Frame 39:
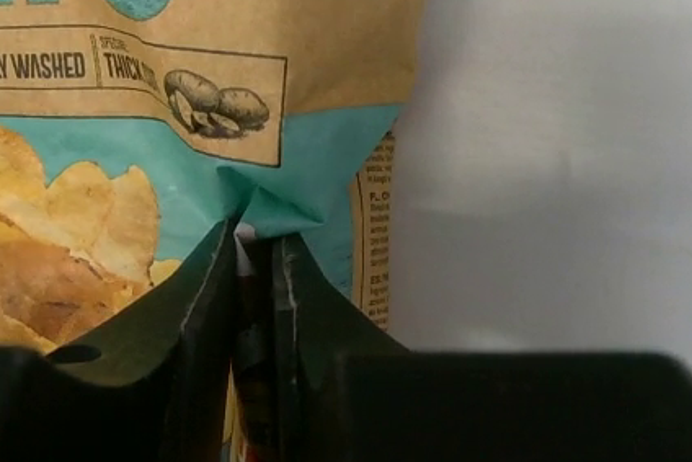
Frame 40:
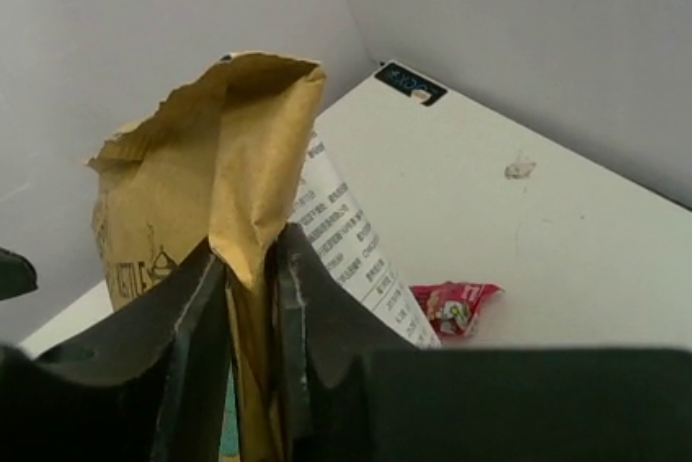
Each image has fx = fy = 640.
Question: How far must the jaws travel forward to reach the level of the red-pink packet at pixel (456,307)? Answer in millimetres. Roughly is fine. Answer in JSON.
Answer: {"value_mm": 169}

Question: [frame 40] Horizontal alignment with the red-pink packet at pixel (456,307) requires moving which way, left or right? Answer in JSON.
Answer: {"value": "right"}

